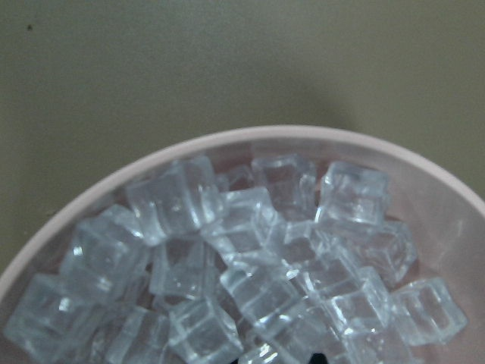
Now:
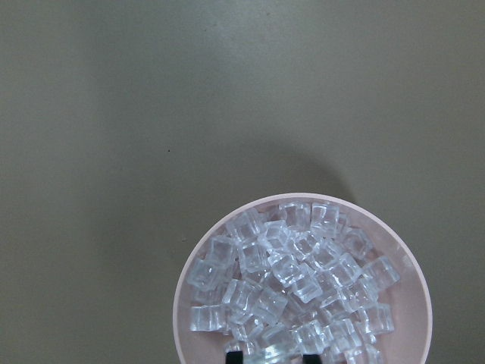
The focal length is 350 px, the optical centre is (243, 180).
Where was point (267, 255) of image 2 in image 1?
[222, 267]
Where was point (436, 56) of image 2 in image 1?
out of view
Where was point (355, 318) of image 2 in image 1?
out of view
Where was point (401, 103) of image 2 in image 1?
[468, 11]
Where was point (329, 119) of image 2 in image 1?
[349, 16]
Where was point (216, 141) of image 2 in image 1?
[133, 23]
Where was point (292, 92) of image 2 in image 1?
out of view
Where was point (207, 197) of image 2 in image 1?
[105, 134]
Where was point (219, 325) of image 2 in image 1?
out of view
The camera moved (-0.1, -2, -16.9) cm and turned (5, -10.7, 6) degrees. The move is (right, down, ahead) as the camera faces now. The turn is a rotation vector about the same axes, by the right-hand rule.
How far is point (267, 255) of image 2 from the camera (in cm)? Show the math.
Match in image 1: (222, 267)
Lens distortion: small
Corrected for the turn = (222, 267) rotated by (-5, 10.7, -6) degrees = (299, 300)
Disparity in y = 300 - 255 = 45 px
Pixels from centre = 300 - 180 = 120 px
Depth = (focal length × move down - pixels from centre × move ahead) / disparity = (350 × (-2) - 120 × (-16.9)) / 45 = (-700 - (-2028)) / 45 = 1328 / 45 = 29.5 cm
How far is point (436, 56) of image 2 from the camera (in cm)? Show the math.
Match in image 1: out of view, so can't triangulate
Estimated depth ≈ 35.3 cm
